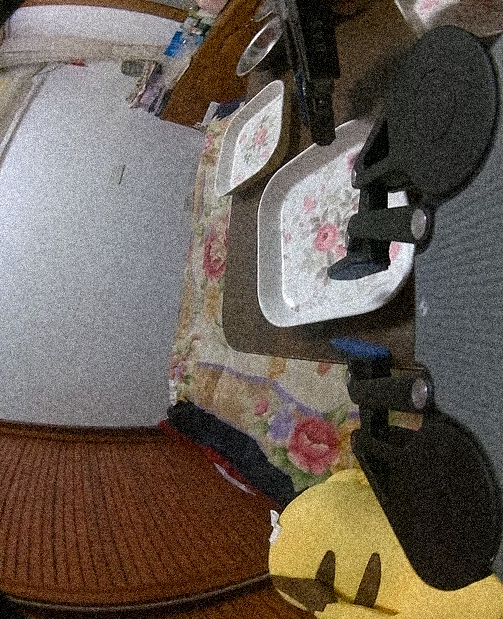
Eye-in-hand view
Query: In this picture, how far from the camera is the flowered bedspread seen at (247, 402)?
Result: approximately 0.71m
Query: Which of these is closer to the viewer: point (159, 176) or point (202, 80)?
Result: point (202, 80)
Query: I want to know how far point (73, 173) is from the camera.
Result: approximately 1.52m
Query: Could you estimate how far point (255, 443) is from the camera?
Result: approximately 0.62m
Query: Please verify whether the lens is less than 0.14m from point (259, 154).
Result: no
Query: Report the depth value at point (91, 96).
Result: approximately 1.49m
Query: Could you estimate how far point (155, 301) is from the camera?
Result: approximately 1.89m
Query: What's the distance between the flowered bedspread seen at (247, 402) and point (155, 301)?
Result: approximately 1.42m
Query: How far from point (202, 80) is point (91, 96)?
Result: approximately 0.98m
